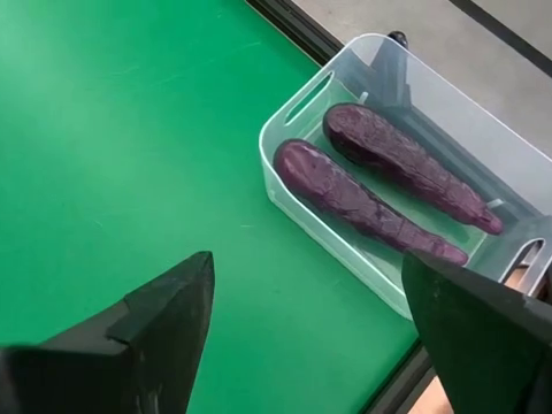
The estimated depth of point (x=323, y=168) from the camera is 11in.
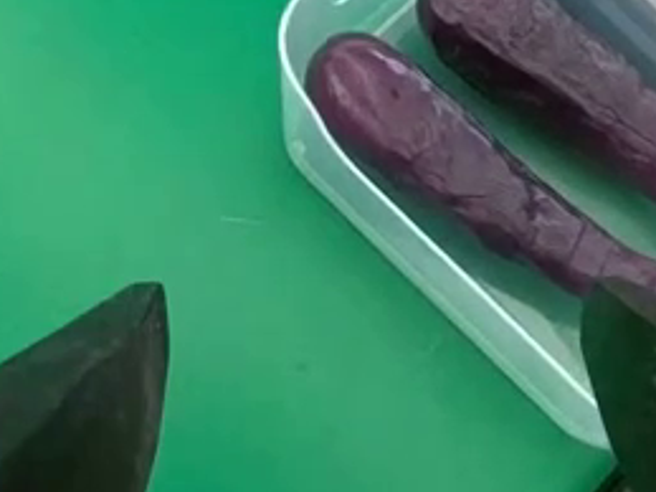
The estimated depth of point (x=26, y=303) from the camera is 11in.
